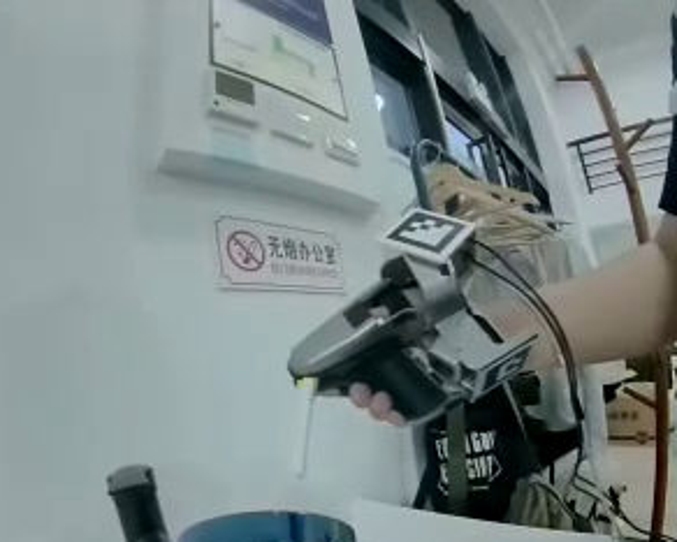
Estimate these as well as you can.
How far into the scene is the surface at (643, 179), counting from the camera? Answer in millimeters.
3624
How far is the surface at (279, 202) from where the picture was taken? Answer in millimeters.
621
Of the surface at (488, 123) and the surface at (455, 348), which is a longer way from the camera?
surface at (488, 123)
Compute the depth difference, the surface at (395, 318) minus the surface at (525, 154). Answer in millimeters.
-3002
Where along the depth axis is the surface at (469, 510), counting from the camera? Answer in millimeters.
511
